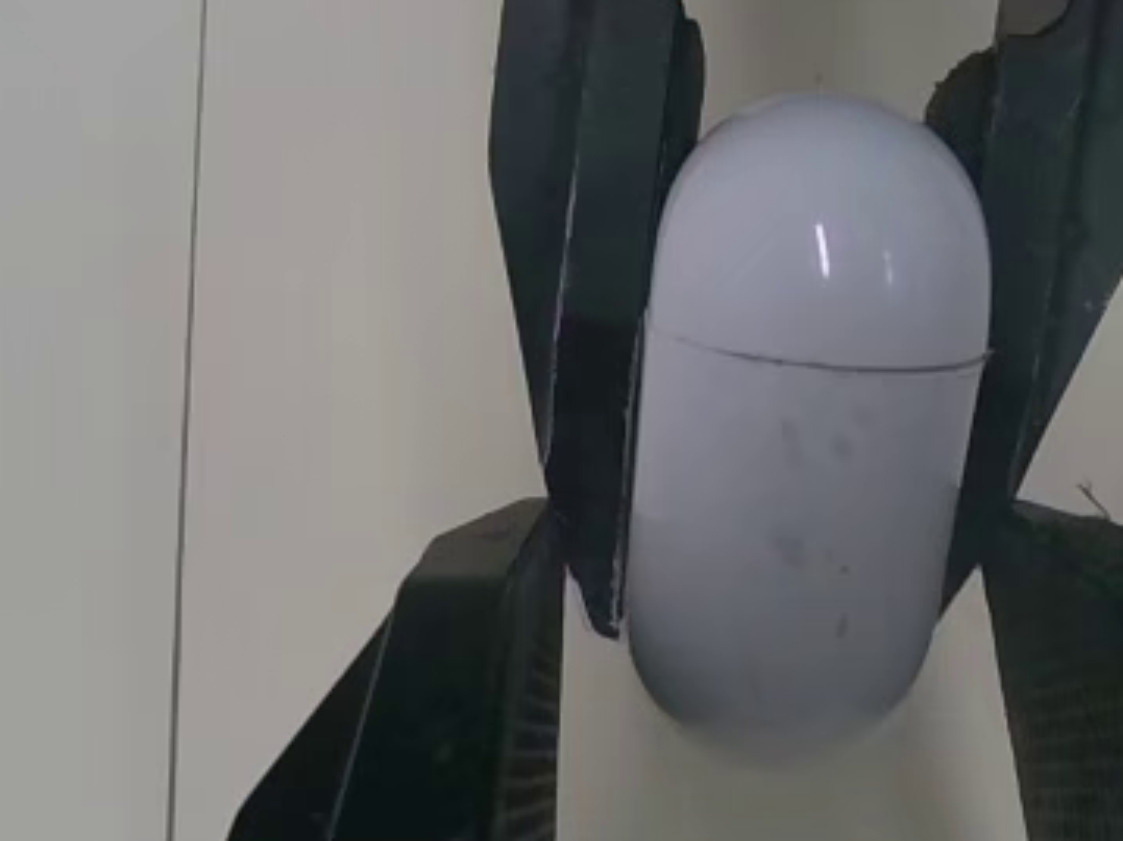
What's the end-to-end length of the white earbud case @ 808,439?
4.4 centimetres
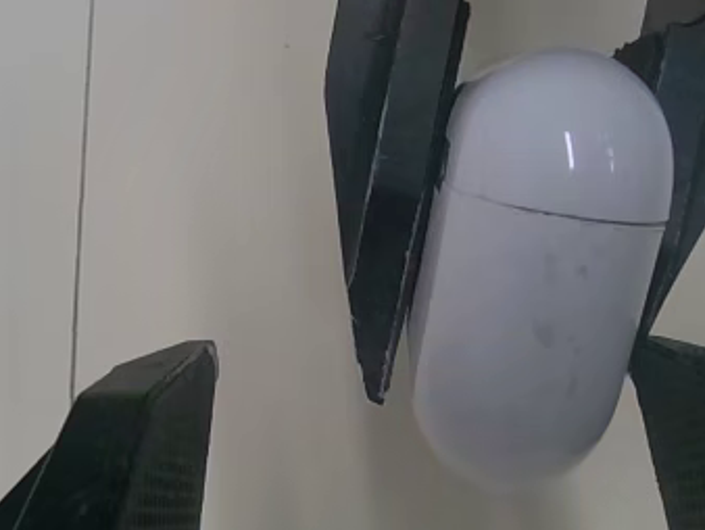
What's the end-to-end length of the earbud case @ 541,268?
4.8 centimetres
